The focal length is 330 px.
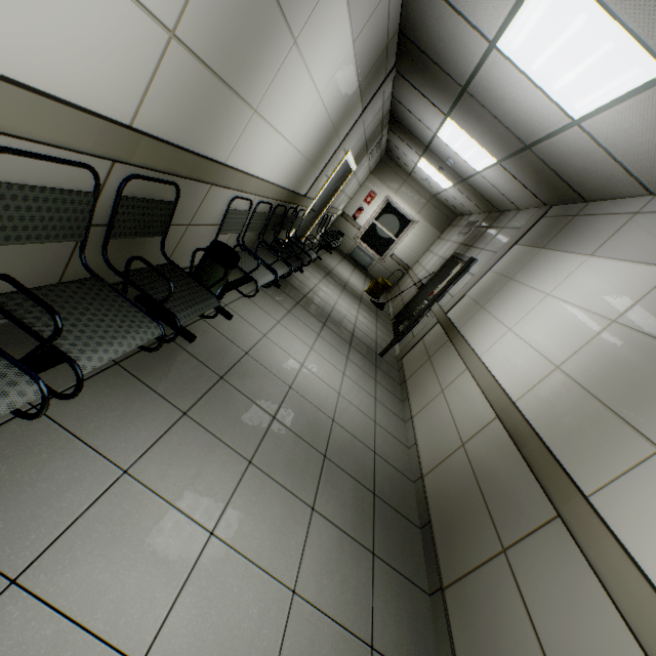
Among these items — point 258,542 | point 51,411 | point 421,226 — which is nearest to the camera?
point 51,411

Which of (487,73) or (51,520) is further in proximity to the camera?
(487,73)

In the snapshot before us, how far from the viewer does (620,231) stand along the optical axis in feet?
10.1

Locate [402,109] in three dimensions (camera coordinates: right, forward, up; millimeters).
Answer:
(1308, 5773, 3852)

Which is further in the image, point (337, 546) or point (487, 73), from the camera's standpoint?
point (487, 73)

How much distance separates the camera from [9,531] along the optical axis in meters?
1.14

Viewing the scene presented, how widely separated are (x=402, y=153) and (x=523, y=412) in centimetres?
793

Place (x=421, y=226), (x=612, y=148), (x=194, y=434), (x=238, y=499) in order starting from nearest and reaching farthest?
(x=238, y=499) → (x=194, y=434) → (x=612, y=148) → (x=421, y=226)

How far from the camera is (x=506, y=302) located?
3.97m

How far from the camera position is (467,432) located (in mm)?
2969

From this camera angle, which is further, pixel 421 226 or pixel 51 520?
pixel 421 226

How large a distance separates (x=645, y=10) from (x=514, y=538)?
3056 mm

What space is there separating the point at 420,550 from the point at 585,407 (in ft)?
5.05

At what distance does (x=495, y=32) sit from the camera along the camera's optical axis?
8.84 feet

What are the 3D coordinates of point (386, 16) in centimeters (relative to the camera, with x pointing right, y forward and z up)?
(58, 321, 305)

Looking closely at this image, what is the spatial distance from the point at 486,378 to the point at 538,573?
1723 mm

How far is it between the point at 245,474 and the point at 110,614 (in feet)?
2.83

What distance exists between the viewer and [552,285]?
11.2 feet

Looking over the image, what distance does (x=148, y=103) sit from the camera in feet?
5.07

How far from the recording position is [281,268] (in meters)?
3.96

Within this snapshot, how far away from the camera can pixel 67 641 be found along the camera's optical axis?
1039mm

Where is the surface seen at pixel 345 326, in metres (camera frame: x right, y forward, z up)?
(0.30, 5.48, 0.03)

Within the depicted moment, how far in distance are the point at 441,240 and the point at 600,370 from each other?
8472 mm
